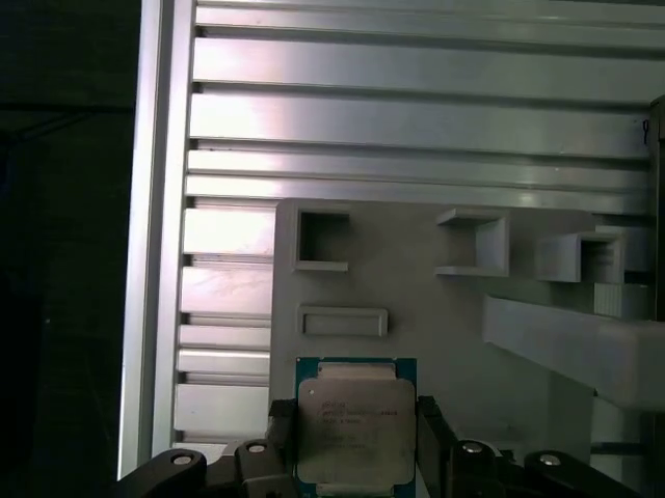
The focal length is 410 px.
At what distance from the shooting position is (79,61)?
1115mm

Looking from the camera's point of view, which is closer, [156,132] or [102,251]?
[156,132]

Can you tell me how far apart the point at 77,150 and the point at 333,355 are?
3.767 ft

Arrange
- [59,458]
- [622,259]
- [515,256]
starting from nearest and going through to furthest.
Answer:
[622,259]
[515,256]
[59,458]

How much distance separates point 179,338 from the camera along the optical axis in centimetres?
28.1

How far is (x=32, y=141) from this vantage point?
1.112 metres

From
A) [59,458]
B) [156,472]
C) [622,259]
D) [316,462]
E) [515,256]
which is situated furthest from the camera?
[59,458]

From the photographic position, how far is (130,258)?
0.279 meters

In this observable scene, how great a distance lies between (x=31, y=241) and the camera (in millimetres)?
1113

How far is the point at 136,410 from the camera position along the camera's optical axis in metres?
0.277

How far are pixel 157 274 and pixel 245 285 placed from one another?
2.41 inches

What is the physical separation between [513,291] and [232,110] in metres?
0.228

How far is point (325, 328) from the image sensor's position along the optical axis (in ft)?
0.868

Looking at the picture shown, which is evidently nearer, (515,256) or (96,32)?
(515,256)

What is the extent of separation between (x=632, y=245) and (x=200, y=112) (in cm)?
31.5

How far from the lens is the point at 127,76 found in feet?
3.659

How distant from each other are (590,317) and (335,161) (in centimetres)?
18.2

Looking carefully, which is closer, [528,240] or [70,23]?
[528,240]

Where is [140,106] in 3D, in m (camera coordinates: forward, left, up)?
(0.283, 0.131, 0.102)

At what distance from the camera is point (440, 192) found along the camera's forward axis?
285 mm

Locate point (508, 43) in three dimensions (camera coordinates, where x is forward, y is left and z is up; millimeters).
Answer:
(288, -126, 148)

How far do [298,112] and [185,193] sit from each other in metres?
0.096

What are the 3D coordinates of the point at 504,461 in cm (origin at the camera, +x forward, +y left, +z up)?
(11.2, -4.8, -5.7)
